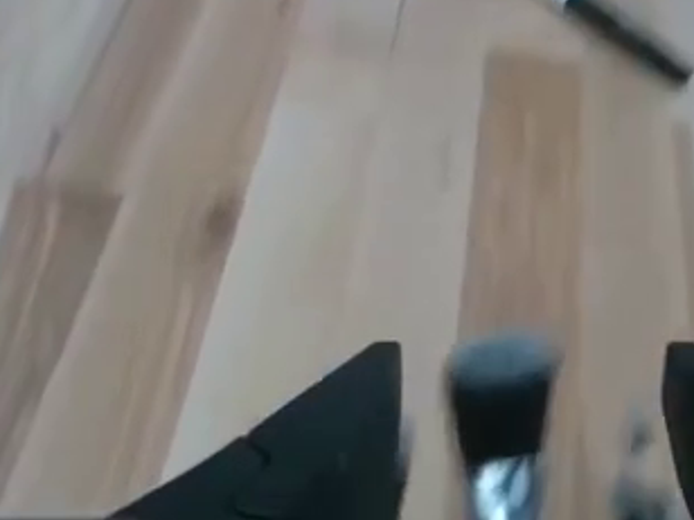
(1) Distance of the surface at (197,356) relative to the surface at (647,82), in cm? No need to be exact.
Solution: 24 centimeters.
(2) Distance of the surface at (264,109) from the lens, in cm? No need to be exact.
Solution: 32 centimeters.
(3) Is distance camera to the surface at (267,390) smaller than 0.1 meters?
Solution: No.
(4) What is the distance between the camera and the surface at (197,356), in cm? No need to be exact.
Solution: 26 centimeters.
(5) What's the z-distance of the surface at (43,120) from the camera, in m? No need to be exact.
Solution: 0.31 meters.
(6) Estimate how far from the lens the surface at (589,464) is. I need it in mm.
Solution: 241 millimeters.
